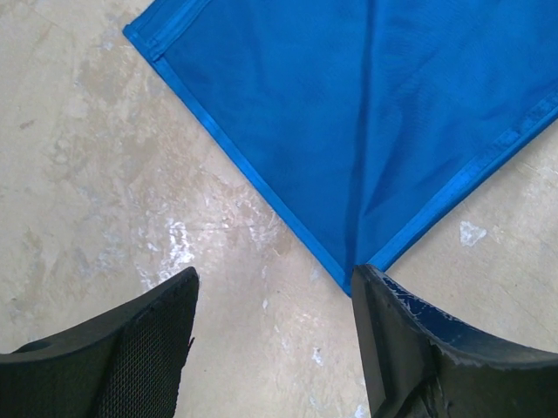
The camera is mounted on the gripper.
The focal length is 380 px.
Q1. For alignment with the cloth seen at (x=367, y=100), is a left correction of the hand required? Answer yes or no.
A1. no

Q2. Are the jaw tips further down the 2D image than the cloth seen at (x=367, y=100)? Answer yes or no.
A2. Yes.

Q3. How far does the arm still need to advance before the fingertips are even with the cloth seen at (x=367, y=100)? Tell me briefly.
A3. The gripper's remaining advance to be level with the cloth seen at (x=367, y=100) is 5.6 inches.

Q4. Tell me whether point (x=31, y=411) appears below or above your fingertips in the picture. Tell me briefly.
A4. Point (x=31, y=411) appears below the fingertips in the picture.

